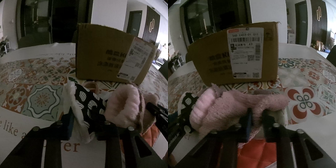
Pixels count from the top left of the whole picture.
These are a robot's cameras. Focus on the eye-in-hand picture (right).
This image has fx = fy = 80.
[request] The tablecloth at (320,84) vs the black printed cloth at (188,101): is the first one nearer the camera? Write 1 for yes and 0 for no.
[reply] 0
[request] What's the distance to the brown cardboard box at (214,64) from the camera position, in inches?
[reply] 7.3 inches
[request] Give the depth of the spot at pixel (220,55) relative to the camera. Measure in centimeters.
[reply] 17.0 centimeters
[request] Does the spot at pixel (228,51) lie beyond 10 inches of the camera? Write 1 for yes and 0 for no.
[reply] 0
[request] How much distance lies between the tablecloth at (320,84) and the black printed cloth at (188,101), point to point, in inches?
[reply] 14.6 inches
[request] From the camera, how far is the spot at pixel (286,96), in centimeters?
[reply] 17.5 centimeters
